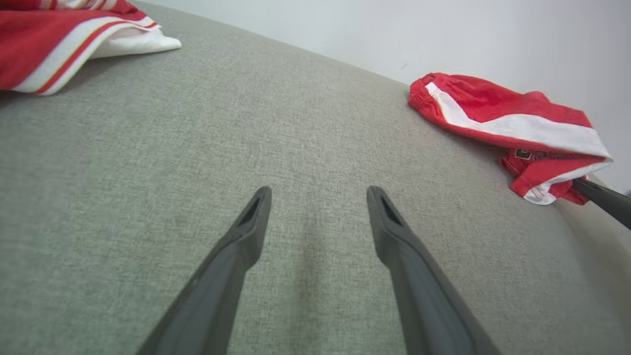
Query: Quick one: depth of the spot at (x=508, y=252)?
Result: It's roughly 19.1 cm from the lens.
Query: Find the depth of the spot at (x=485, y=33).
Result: Estimated at 55.2 cm.
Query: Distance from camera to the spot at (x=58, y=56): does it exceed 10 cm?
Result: yes
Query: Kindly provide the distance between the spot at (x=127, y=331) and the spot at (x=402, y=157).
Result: Best guess: 21.8 cm.
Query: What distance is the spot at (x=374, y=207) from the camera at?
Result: The camera is 9.2 cm from the spot at (x=374, y=207).
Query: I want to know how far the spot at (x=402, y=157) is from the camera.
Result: 22.2 cm or so.
